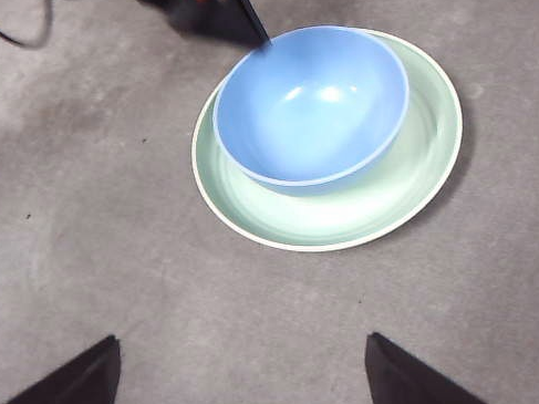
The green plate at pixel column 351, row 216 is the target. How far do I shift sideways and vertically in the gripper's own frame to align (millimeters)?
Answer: The gripper should go 81 mm right and 51 mm down.
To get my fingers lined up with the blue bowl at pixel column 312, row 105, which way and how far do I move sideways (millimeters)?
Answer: Roughly 59 mm right.
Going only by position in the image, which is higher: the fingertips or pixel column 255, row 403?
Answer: In the image, the fingertips appear higher than pixel column 255, row 403.
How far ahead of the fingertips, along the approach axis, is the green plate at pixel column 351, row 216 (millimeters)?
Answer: About 241 mm, forward only.
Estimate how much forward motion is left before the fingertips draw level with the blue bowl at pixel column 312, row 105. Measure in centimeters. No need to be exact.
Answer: Something like 32 cm.
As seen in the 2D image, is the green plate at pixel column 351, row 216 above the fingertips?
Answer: Yes.
